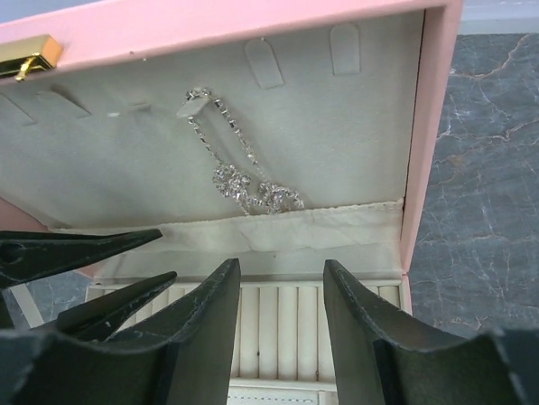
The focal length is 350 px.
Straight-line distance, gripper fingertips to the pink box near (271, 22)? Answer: approximately 3.7 in
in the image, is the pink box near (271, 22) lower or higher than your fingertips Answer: higher
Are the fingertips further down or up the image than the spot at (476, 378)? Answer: up
